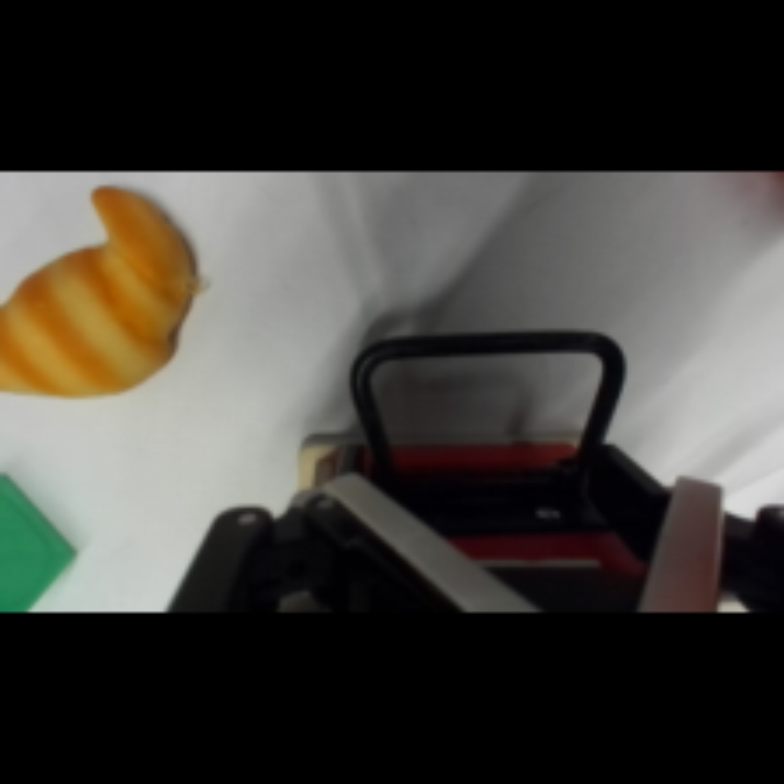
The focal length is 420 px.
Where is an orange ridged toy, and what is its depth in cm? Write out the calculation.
Location: (96, 299)
Endpoints: (35, 394), (174, 223)
Size in the image = √((174 - 35)² + (394 - 223)²) = 220 px
Real size ≈ 9.0 cm
Depth = focal length · real size / size in the image = 420 · 9.0 / 220 = 17.2 cm
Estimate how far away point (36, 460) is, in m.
0.21
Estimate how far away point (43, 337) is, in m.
0.16
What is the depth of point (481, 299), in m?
0.20
